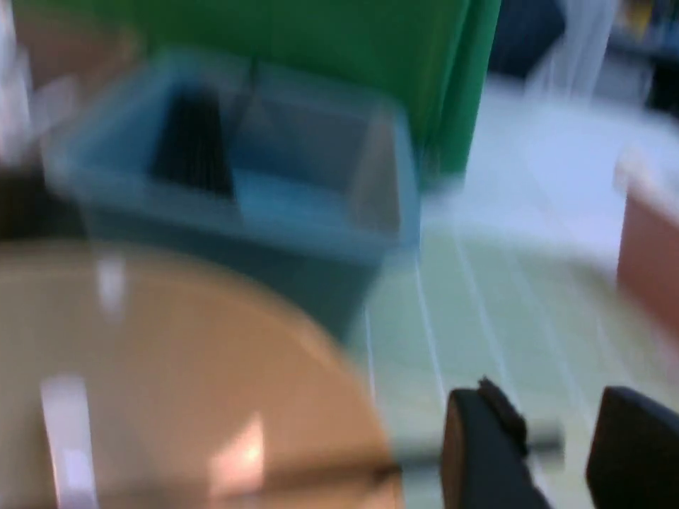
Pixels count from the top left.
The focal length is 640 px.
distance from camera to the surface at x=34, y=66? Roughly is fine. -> around 56 centimeters
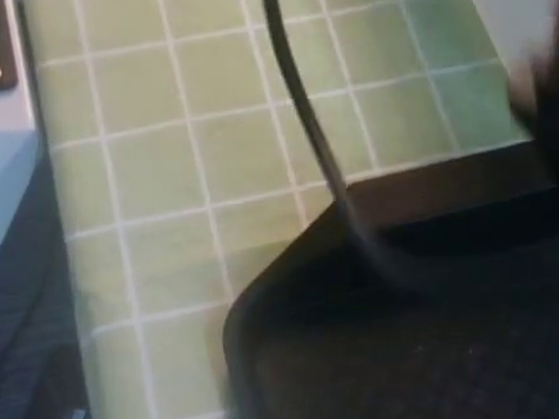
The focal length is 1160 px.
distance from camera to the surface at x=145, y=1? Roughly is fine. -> around 54 centimeters
